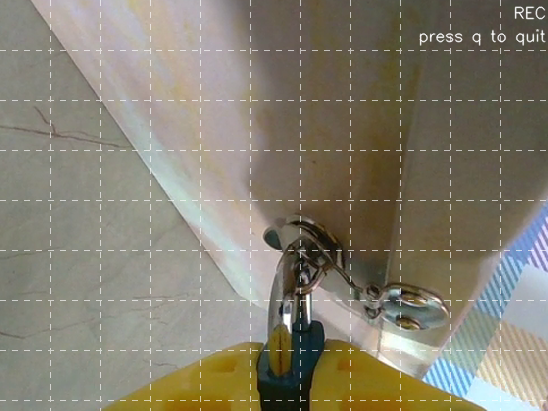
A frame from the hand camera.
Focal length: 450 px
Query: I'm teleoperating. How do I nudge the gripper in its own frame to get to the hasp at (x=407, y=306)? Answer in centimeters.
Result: right by 2.3 / up by 1.7 / back by 0.1
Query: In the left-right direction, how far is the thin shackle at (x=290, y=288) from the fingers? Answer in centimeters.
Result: right by 0.1
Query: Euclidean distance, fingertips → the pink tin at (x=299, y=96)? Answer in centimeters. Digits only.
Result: 5.9
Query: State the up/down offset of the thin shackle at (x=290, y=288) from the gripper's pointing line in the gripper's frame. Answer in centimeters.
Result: up by 2.1
